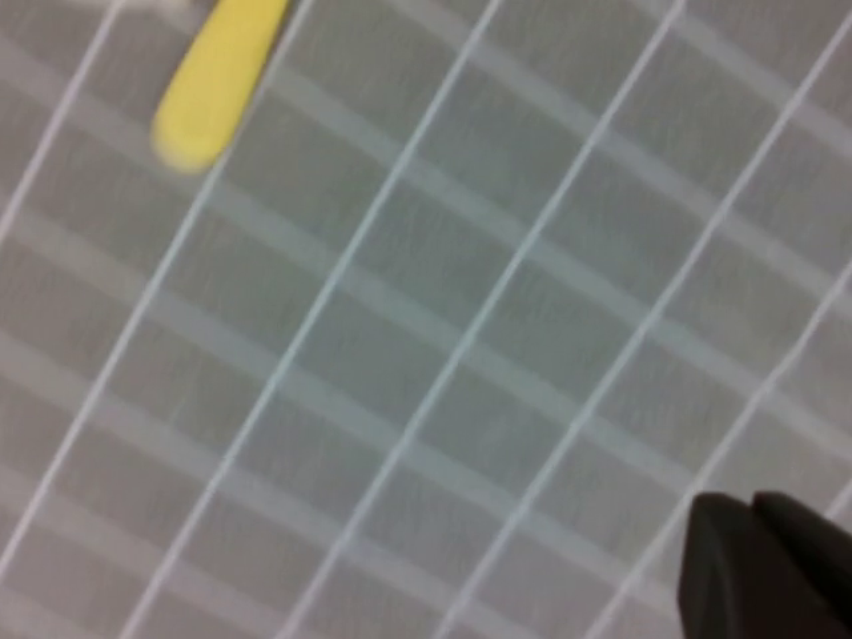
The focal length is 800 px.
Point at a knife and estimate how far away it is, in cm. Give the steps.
Location: (220, 80)
Opposite edges: (182, 60), (252, 92)
Apparent size = √((252 − 182)² + (92 − 60)²) = 77 px
Real size ≈ 2.3 cm
Depth = focal length × real size / apparent size = 800 × 2.3 / 77 = 23.9 cm
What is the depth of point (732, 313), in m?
0.284
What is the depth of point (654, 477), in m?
0.297
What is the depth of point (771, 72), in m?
0.266
